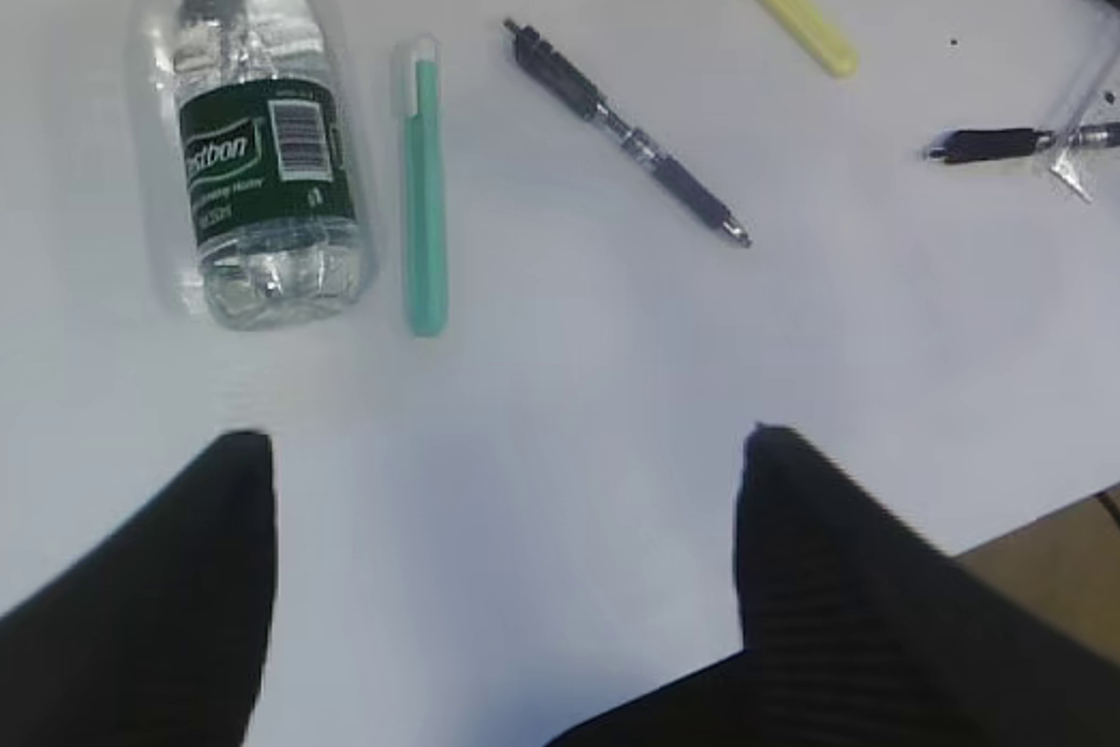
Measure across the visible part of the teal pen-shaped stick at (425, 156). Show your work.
Actual size ~ 13.1 cm
Endpoints: (424, 37), (427, 337)
Size in the image = sqrt((427 - 424)**2 + (337 - 37)**2) = 300 px
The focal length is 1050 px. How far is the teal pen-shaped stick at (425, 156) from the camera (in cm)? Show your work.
Distance = focal length * actual size / size in the image = 1050 * 13.1 / 300 = 45.9 cm
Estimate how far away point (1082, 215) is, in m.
0.506
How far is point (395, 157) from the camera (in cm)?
45.0
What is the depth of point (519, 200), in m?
0.455
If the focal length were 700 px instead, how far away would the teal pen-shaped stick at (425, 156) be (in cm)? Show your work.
Distance = focal length * actual size / size in the image = 700 * 13.1 / 300 = 30.6 cm
